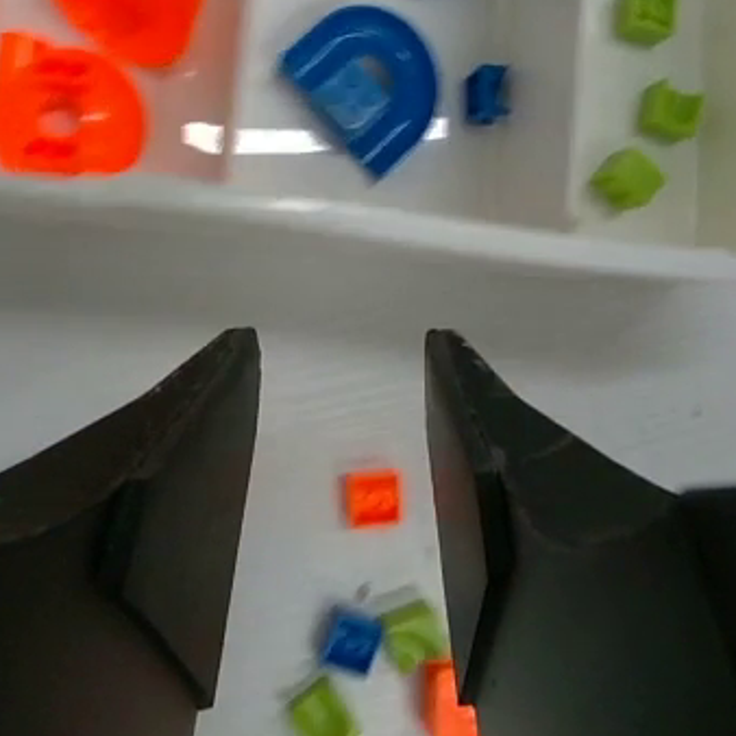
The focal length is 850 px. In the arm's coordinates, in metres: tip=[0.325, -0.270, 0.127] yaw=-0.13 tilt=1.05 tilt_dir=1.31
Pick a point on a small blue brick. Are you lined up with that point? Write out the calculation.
Small blue brick: pixel (353, 634)
Spot straight below the gripper: (284, 362)
Gap right in the image ~ 0.021 m
Gap up in the image ~ -0.081 m
Image right, in the arm's axes = (cos(yaw), sin(yaw)) = (cos(-0.13), sin(-0.13)) = (0.992, -0.130)
Image up, in the arm's axes = (-sin(yaw), cos(yaw)) = (0.130, 0.992)
Move = gap right * image right + gap up * image up = 0.021 * (0.992, -0.130) + (-0.081) * (0.130, 0.992) = (0.010, -0.083) m
New position = tip + move = (0.325, -0.270) + (0.010, -0.083) = (0.335, -0.353) m
Distance to move = sqrt(0.010**2 + (-0.083)**2) = 0.084 m
Lined up (within 0.02 m)? 0.084 >= 0.02, so no
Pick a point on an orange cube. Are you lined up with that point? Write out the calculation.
Orange cube: pixel (369, 491)
Spot straight below the gripper: (284, 362)
Gap right in the image ~ 0.026 m
Gap up in the image ~ -0.039 m
Image right, in the arm's axes = (cos(yaw), sin(yaw)) = (cos(-0.13), sin(-0.13)) = (0.992, -0.130)
Image up, in the arm's axes = (-sin(yaw), cos(yaw)) = (0.130, 0.992)
Move = gap right * image right + gap up * image up = 0.026 * (0.992, -0.130) + (-0.039) * (0.130, 0.992) = (0.021, -0.042) m
New position = tip + move = (0.325, -0.270) + (0.021, -0.042) = (0.346, -0.312) m
Distance to move = sqrt(0.021**2 + (-0.042)**2) = 0.047 m
Lined up (within 0.02 m)? 0.047 >= 0.02, so no
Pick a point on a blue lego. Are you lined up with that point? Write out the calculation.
Blue lego: pixel (377, 120)
Spot straight below the gripper: (284, 362)
Gap right in the image ~ 0.027 m
Gap up in the image ~ 0.074 m
Image right, in the arm's axes = (cos(yaw), sin(yaw)) = (cos(-0.13), sin(-0.13)) = (0.992, -0.130)
Image up, in the arm's axes = (-sin(yaw), cos(yaw)) = (0.130, 0.992)
Move = gap right * image right + gap up * image up = 0.027 * (0.992, -0.130) + 0.074 * (0.130, 0.992) = (0.036, 0.070) m
New position = tip + move = (0.325, -0.270) + (0.036, 0.070) = (0.361, -0.200) m
Distance to move = sqrt(0.036**2 + 0.070**2) = 0.079 m
Lined up (within 0.02 m)? 0.079 >= 0.02, so no
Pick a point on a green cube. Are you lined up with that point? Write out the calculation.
Green cube: pixel (645, 11)
Spot straight below the gripper: (284, 362)
Gap right in the image ~ 0.121 m
Gap up in the image ~ 0.118 m
Image right, in the arm's axes = (cos(yaw), sin(yaw)) = (cos(-0.13), sin(-0.13)) = (0.992, -0.130)
Image up, in the arm's axes = (-sin(yaw), cos(yaw)) = (0.130, 0.992)
Move = gap right * image right + gap up * image up = 0.121 * (0.992, -0.130) + 0.118 * (0.130, 0.992) = (0.135, 0.101) m
New position = tip + move = (0.325, -0.270) + (0.135, 0.101) = (0.460, -0.169) m
Distance to move = sqrt(0.135**2 + 0.101**2) = 0.169 m
Lined up (within 0.02 m)? 0.169 >= 0.02, so no
